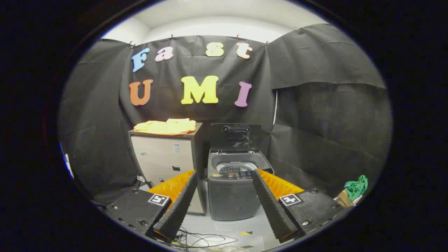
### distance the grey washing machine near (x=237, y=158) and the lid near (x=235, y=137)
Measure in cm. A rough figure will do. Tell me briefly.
It's about 17 cm.

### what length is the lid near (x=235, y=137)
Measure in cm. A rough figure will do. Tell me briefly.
close to 34 cm

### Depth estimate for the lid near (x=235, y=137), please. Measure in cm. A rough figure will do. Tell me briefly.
76 cm.

